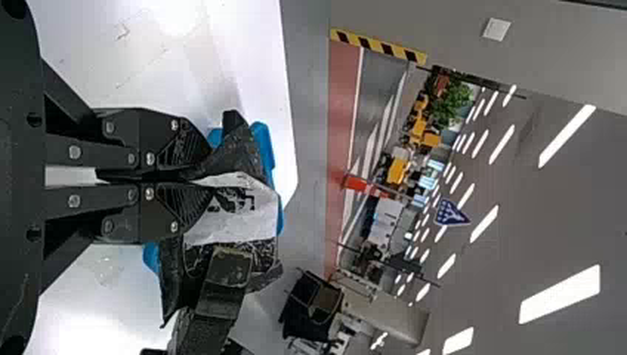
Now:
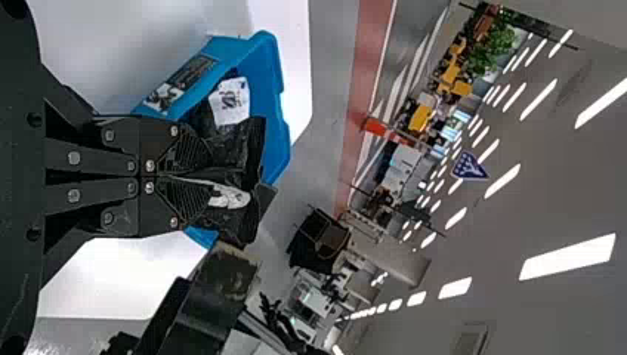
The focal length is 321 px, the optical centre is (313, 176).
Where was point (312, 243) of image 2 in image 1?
[305, 308]
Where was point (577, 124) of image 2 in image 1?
[540, 164]
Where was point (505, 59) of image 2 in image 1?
[465, 110]
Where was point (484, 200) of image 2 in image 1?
[470, 245]
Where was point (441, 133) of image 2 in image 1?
[419, 183]
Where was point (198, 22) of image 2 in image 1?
[201, 118]
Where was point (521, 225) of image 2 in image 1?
[510, 266]
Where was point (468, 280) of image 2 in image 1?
[470, 330]
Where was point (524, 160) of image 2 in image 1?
[501, 201]
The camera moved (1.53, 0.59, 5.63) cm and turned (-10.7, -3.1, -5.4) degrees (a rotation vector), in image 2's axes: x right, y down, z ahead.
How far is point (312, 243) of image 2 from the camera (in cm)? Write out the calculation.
Match in image 1: (305, 308)
Lens distortion: small
With the camera's turn undone = (305, 308) rotated by (10.7, 3.1, 5.4) degrees = (313, 242)
Shift in x = 313 - 312 = 1 px, too small to triangulate
Depth ≈ 475.8 cm
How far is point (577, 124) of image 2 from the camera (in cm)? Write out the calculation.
Match in image 1: (540, 164)
Lens distortion: small
With the camera's turn undone = (540, 164) rotated by (10.7, 3.1, 5.4) degrees = (575, 125)
Shift in x = 575 - 577 = -2 px, too small to triangulate
Depth ≈ 431.0 cm
